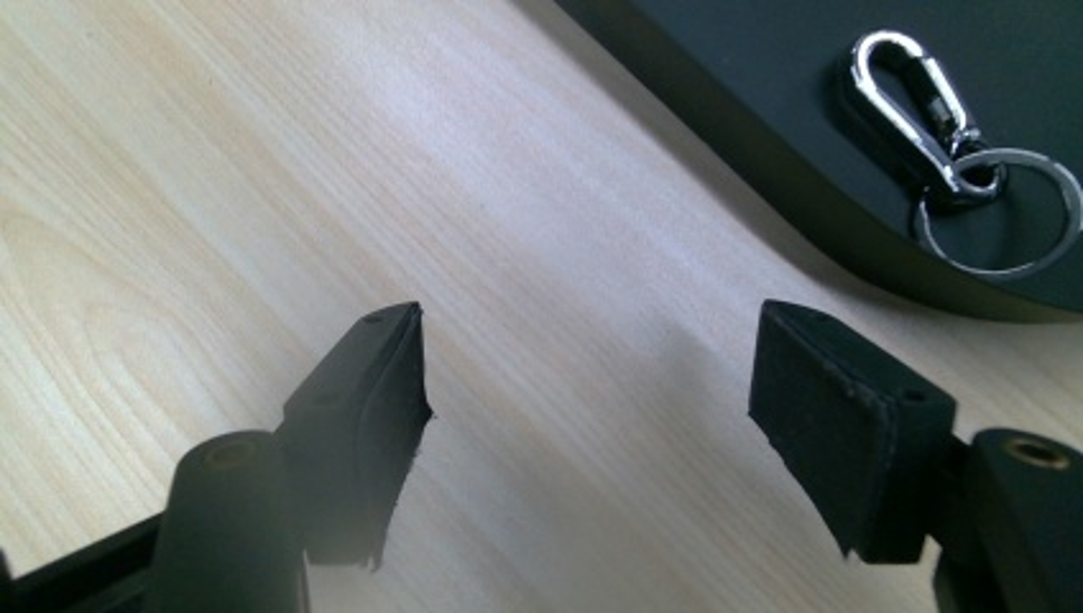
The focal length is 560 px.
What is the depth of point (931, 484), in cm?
6.8
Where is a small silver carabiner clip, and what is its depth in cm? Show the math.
Location: (885, 47)
Edge pixels: (859, 42), (995, 198)
Size in pixels = √((995 − 859)² + (198 − 42)²) = 207 px
Actual size ≈ 4.8 cm
Distance = focal length × actual size ÷ size in pixels = 560 × 4.8 ÷ 207 = 13.0 cm
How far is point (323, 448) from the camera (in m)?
0.067
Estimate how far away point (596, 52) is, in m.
0.144
